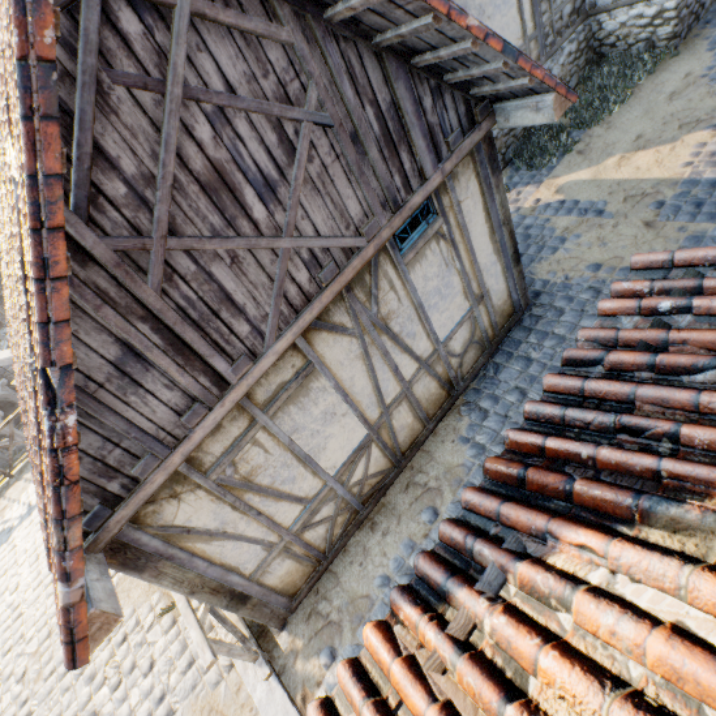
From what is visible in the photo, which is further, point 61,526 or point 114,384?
point 114,384

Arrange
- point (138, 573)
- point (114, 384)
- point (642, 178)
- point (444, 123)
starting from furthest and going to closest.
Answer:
1. point (642, 178)
2. point (444, 123)
3. point (138, 573)
4. point (114, 384)

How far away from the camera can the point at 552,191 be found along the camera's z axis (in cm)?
829

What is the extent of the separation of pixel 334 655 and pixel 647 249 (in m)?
6.94

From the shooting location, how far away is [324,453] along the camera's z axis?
471cm

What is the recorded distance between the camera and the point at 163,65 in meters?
2.45

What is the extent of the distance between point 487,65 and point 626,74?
8394 mm

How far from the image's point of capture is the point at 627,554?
4.61 ft

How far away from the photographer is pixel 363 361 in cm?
468

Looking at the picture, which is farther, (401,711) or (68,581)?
(68,581)

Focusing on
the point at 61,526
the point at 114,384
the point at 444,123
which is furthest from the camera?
the point at 444,123

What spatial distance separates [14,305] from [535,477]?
4787 mm

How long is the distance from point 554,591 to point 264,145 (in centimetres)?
310

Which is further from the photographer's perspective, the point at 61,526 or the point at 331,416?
the point at 331,416

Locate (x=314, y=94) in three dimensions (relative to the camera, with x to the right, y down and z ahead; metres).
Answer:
(-0.32, -1.93, 3.11)

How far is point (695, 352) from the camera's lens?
189cm

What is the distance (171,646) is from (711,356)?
22.4ft

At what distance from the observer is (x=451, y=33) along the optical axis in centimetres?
310

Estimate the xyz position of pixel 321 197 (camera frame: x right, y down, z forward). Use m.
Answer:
(-0.31, -1.30, 3.42)

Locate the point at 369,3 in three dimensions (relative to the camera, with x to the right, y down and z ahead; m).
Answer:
(0.07, -2.25, 2.72)

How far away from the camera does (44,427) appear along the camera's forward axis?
2.04 m

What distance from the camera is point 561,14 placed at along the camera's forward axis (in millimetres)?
9559

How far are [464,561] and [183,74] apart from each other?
3085 millimetres
